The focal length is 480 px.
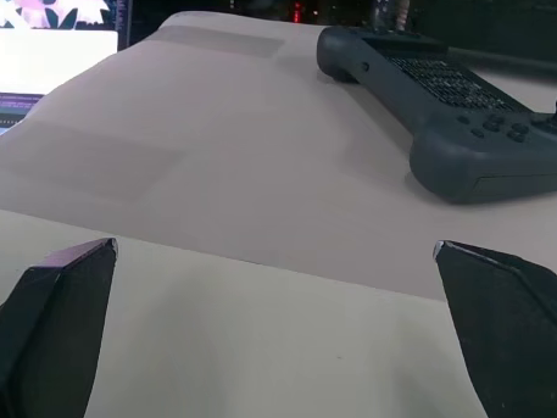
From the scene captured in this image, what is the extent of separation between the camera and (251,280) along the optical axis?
6.00 inches

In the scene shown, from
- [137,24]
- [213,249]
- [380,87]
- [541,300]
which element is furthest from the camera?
[137,24]

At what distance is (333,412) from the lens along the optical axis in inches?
4.60

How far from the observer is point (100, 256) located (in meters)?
0.091

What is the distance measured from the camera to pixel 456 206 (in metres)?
0.217

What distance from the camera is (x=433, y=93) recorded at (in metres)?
0.256

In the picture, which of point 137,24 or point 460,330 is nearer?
point 460,330

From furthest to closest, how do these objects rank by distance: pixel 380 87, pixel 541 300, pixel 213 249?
pixel 380 87
pixel 213 249
pixel 541 300

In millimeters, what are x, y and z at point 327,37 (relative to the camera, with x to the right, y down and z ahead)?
(35, -125, 358)

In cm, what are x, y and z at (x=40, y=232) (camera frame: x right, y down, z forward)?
(-8.1, 0.8, 15.6)

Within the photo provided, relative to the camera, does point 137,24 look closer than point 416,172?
No

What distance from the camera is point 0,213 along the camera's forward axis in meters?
0.164

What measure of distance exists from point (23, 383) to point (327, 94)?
0.978 feet

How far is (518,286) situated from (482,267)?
0.012 m

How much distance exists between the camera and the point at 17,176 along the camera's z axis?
0.189 m

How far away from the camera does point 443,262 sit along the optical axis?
107mm

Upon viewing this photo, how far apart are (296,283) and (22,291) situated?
9.7 centimetres

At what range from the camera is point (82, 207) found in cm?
17.5

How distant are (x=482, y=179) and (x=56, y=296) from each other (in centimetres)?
18.4

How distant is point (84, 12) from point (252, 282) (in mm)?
559

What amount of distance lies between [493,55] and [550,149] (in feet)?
0.681

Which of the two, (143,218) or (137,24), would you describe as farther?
(137,24)

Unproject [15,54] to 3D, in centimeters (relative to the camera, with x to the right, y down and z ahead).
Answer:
(-33.9, -20.0, 59.8)
